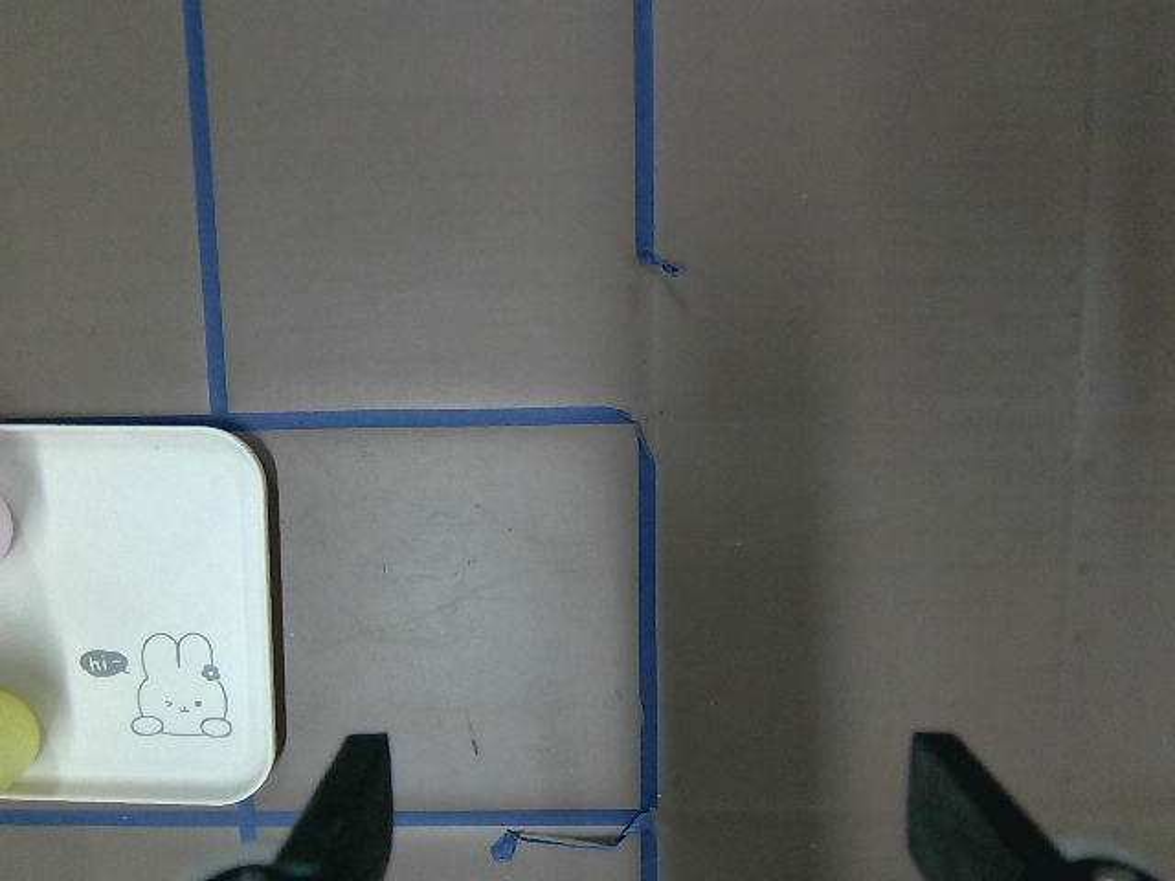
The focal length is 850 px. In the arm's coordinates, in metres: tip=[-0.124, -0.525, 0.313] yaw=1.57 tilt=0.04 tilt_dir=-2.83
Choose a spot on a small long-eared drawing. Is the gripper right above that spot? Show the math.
Small long-eared drawing: pixel (180, 692)
Where the gripper would land: (626, 504)
Offset right in the image ≈ -0.263 m
Offset up in the image ≈ -0.105 m
Image right, in the arm's axes = (cos(yaw), sin(yaw)) = (cos(1.57), sin(1.57)) = (0.001, 1.000)
Image up, in the arm's axes = (-sin(yaw), cos(yaw)) = (-1.000, 0.001)
Move = offset right · image right + offset up · image up = -0.263 · (0.001, 1.000) + (-0.105) · (-1.000, 0.001) = (0.105, -0.263) m
Target = tip + move = (-0.124, -0.525) + (0.105, -0.263) = (-0.019, -0.788) m
Distance to move = √(0.105² + (-0.263)²) = 0.283 m
Lined up (within 0.02 m)? 0.283 ≥ 0.02, so no
